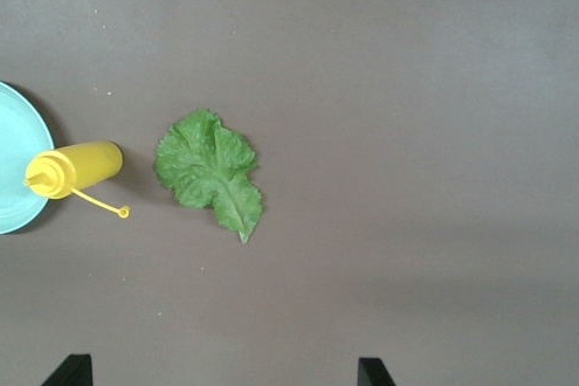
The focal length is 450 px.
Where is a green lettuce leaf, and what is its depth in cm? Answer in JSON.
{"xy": [205, 159], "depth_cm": 55.3}
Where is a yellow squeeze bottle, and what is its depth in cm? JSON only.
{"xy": [60, 172], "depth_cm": 42.5}
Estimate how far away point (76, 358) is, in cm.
14.4
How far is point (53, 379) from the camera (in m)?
0.130
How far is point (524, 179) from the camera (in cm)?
54.9
